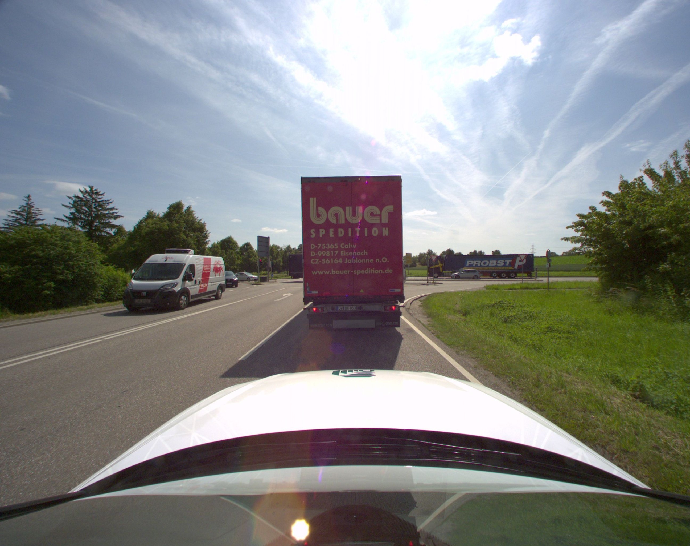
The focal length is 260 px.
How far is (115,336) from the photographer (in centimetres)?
633

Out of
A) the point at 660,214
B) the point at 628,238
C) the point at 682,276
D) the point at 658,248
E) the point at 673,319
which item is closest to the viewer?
the point at 660,214

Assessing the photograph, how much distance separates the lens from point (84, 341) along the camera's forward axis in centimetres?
592

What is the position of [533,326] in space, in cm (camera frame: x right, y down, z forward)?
(554, 165, 781)

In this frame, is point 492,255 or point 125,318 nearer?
point 125,318

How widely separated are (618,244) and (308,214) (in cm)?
1201

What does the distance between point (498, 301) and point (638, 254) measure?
5.32m

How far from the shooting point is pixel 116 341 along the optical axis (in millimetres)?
5810

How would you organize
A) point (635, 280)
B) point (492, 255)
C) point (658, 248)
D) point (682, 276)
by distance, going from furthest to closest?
1. point (492, 255)
2. point (658, 248)
3. point (635, 280)
4. point (682, 276)

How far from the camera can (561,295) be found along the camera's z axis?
46.8 feet

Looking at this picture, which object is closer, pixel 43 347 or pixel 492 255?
pixel 43 347

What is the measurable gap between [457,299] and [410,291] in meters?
4.90

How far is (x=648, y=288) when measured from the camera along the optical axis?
8.66m

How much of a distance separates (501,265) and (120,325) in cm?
4759

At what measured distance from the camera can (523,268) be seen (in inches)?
1645

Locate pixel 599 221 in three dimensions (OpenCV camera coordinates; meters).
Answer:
(9.89, -1.95, 10.24)

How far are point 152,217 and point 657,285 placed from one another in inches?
1718

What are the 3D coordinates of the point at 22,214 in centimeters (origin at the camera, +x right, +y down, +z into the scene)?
(-5654, -966, 4458)

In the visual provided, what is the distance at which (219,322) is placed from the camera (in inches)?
314

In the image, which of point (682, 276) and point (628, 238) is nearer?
point (682, 276)

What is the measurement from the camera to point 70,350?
5.12 metres

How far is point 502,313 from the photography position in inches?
378

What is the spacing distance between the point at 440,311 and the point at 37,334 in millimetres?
11582
